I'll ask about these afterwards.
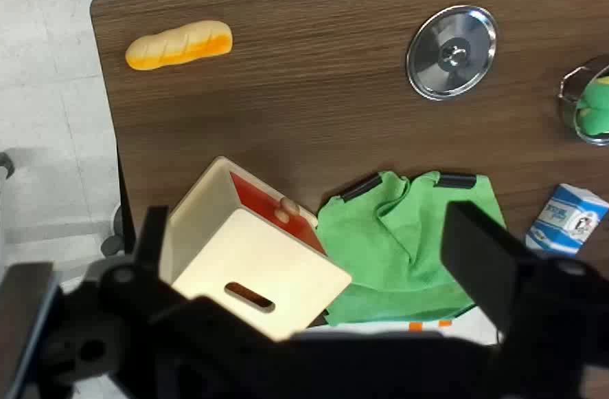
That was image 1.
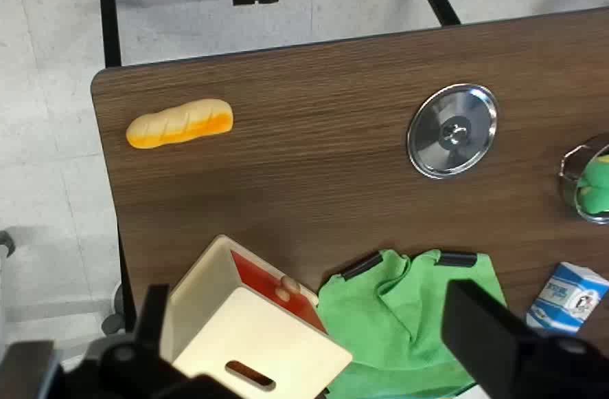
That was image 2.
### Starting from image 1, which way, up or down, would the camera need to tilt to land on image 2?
up

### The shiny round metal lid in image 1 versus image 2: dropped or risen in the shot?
risen

